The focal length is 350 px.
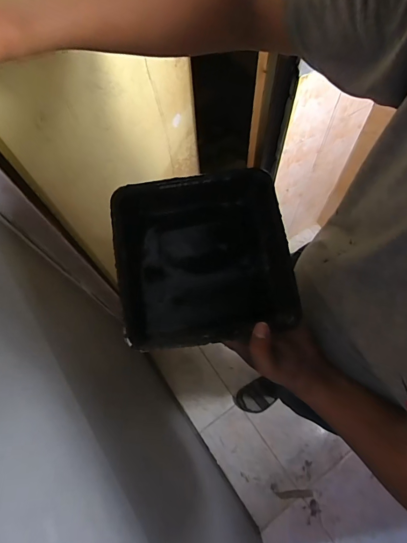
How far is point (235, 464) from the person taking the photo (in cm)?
140.6

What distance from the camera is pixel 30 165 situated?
2.192ft

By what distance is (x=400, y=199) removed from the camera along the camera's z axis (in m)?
0.288

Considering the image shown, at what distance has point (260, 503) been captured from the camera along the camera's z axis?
1337 millimetres

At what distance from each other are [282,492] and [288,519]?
8.4cm

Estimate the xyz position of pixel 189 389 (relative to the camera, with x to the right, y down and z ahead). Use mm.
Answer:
(-58, 506, 1503)

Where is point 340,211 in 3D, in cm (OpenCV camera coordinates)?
(16.8, -7.4, 42.3)

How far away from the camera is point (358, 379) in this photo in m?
0.431

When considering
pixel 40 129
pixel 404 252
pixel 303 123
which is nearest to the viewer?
pixel 404 252

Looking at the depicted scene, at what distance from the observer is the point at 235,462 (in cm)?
141.0

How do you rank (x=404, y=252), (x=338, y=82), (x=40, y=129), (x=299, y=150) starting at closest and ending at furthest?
(x=404, y=252) → (x=338, y=82) → (x=40, y=129) → (x=299, y=150)

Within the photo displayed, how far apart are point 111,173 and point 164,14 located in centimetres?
59.0

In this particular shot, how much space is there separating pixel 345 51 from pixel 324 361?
0.338 meters

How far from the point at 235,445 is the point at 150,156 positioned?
1169 mm

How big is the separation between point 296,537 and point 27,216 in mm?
1398

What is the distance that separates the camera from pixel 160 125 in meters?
1.024

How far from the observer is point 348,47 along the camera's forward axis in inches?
11.75

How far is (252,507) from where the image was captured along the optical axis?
1.332m

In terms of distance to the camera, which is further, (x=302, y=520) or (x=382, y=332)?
(x=302, y=520)

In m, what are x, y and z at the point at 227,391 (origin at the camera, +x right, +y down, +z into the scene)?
(0.103, 0.517, 1.518)

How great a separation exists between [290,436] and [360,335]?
48.19 inches

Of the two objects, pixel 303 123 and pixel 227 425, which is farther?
pixel 227 425

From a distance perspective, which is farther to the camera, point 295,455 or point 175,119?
point 295,455
